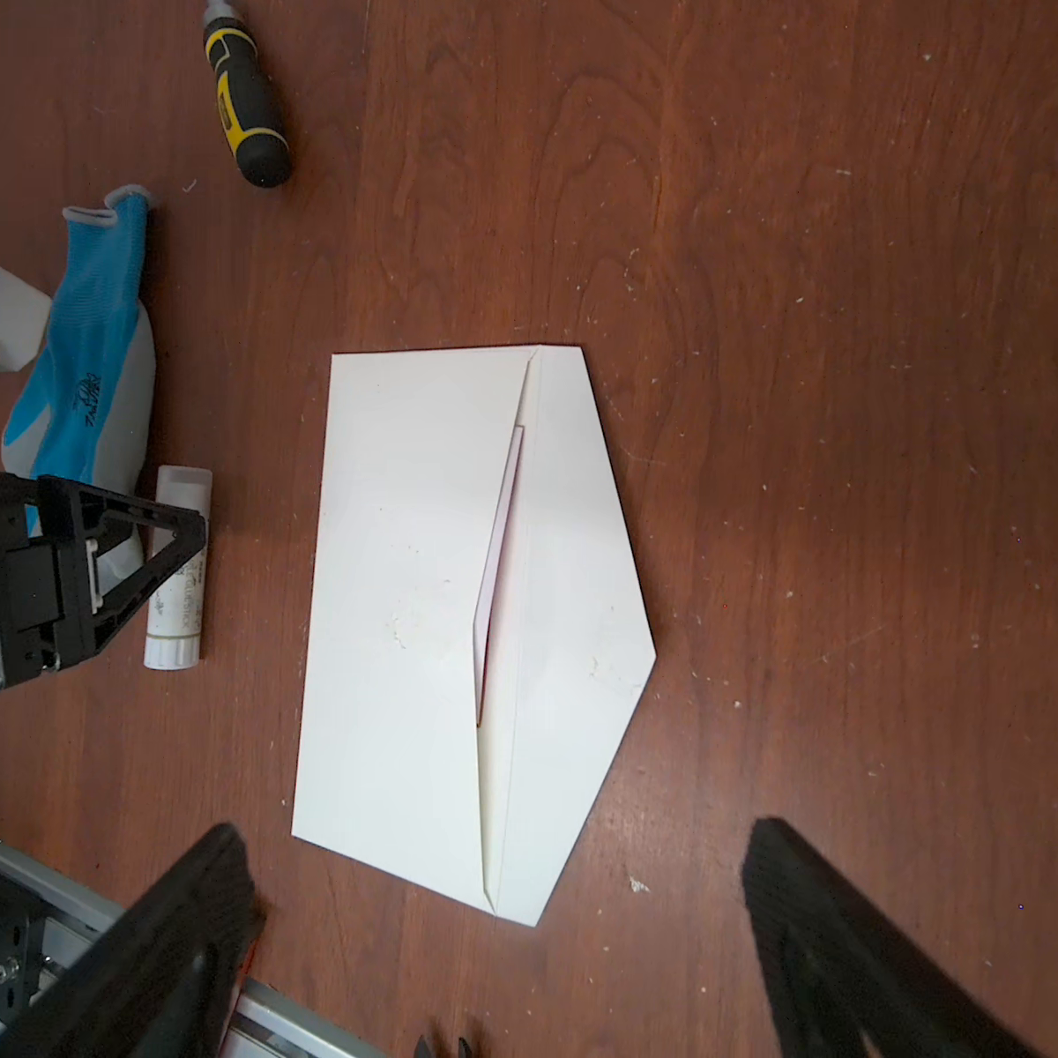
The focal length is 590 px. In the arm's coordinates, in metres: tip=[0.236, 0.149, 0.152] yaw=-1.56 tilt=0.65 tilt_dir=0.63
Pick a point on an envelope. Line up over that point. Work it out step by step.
Envelope: at (480, 641)
Where the gripper would land: (639, 673)
Offset right in the picture ≈ -0.068 m
Offset up in the picture ≈ 0.008 m
Picture right, in the arm's axes = (cos(yaw), sin(yaw)) = (cos(-1.56), sin(-1.56)) = (0.011, -1.000)
Picture up, in the arm's axes = (-sin(yaw), cos(yaw)) = (1.000, 0.011)
Move = offset right × picture right + offset up × picture up = -0.068 × (0.011, -1.000) + 0.008 × (1.000, 0.011) = (0.007, 0.068) m
New position = tip + move = (0.236, 0.149) + (0.007, 0.068) = (0.243, 0.217) m
Distance to move = √(0.007² + 0.068²) = 0.068 m
Lined up before moving (within 0.02 m)? 0.068 ≥ 0.02, so no
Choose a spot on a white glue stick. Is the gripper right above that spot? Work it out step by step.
White glue stick: at (186, 482)
Where the gripper would land: (639, 673)
Offset right in the picture ≈ -0.224 m
Offset up in the picture ≈ 0.076 m
Picture right, in the arm's axes = (cos(yaw), sin(yaw)) = (cos(-1.56), sin(-1.56)) = (0.011, -1.000)
Picture up, in the arm's axes = (-sin(yaw), cos(yaw)) = (1.000, 0.011)
Move = offset right × picture right + offset up × picture up = -0.224 × (0.011, -1.000) + 0.076 × (1.000, 0.011) = (0.074, 0.225) m
New position = tip + move = (0.236, 0.149) + (0.074, 0.225) = (0.310, 0.374) m
Distance to move = √(0.074² + 0.225²) = 0.237 m
Lined up (within 0.02 m)? 0.237 ≥ 0.02, so no
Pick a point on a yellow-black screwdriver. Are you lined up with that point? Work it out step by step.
Yellow-black screwdriver: at (250, 119)
Where the gripper would land: (639, 673)
Offset right in the picture ≈ -0.177 m
Offset up in the picture ≈ 0.239 m
Picture right, in the arm's axes = (cos(yaw), sin(yaw)) = (cos(-1.56), sin(-1.56)) = (0.011, -1.000)
Picture up, in the arm's axes = (-sin(yaw), cos(yaw)) = (1.000, 0.011)
Move = offset right × picture right + offset up × picture up = -0.177 × (0.011, -1.000) + 0.239 × (1.000, 0.011) = (0.237, 0.180) m
New position = tip + move = (0.236, 0.149) + (0.237, 0.180) = (0.473, 0.329) m
Distance to move = √(0.237² + 0.180²) = 0.298 m
Lined up (within 0.02 m)? 0.298 ≥ 0.02, so no
